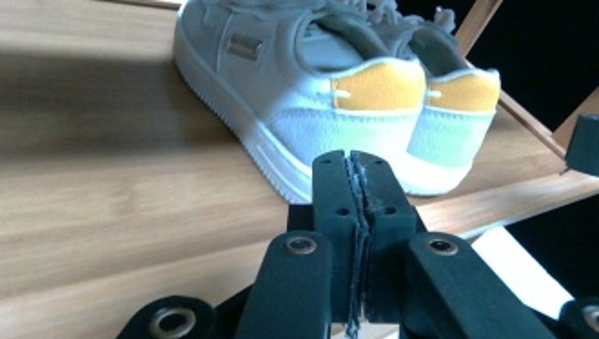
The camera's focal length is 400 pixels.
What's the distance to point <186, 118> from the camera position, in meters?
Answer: 0.19
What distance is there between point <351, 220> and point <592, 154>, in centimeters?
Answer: 14
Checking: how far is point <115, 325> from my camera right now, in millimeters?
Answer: 113
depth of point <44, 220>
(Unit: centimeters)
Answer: 13
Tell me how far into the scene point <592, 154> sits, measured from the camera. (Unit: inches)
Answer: 6
